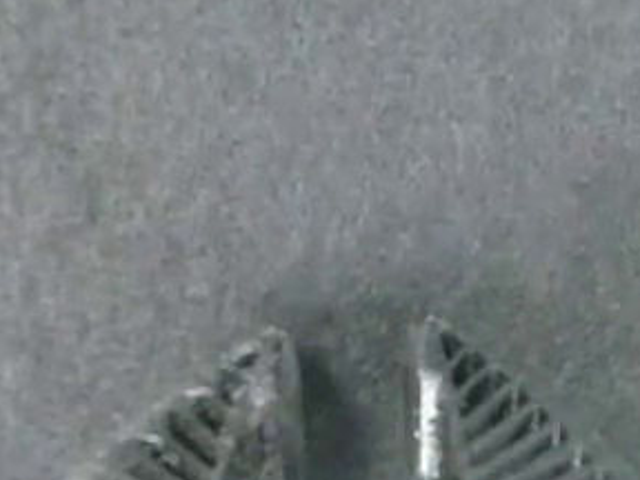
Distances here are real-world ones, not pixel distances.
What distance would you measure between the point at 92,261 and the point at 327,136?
32 mm

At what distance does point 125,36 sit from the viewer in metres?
0.123

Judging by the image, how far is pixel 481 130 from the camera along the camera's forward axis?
12.5 centimetres

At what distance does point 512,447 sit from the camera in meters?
0.103

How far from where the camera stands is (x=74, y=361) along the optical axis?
12.6cm

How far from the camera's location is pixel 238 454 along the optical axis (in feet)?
0.344

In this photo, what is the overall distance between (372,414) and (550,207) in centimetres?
3.5

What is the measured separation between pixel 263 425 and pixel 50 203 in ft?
0.126

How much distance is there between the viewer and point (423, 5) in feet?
0.406

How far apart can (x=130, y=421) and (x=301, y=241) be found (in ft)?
0.100

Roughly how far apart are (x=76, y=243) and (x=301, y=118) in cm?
3.1

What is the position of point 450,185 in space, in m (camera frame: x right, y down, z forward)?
(0.016, -0.007, 0.126)

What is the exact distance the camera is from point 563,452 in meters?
0.102

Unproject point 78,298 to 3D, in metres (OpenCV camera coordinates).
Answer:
(-0.029, 0.007, 0.125)

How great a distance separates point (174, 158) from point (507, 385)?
0.159 feet

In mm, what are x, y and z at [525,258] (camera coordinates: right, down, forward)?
(26, 2, 127)

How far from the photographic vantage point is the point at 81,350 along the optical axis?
126mm

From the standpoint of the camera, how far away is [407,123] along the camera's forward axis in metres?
0.125
